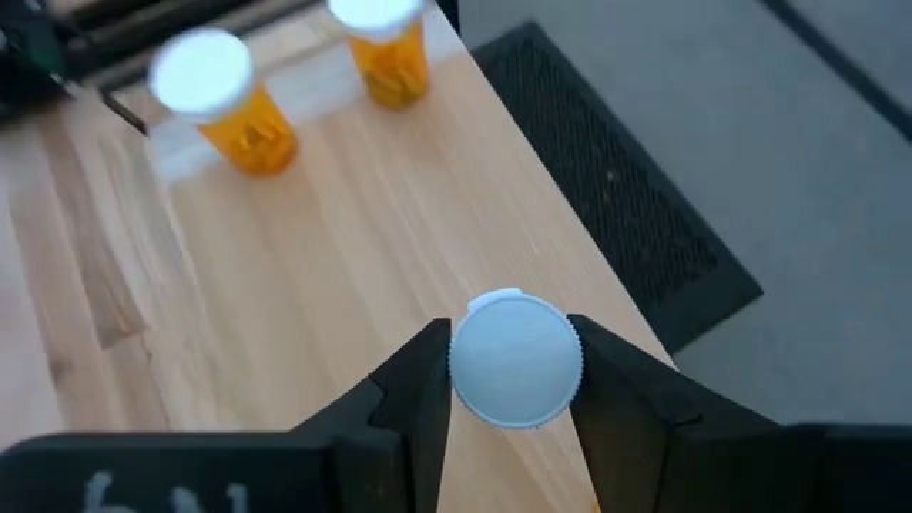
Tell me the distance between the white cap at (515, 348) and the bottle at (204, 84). approx. 19.3 cm
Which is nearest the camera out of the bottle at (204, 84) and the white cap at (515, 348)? the white cap
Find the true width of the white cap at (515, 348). approx. 2.6 cm
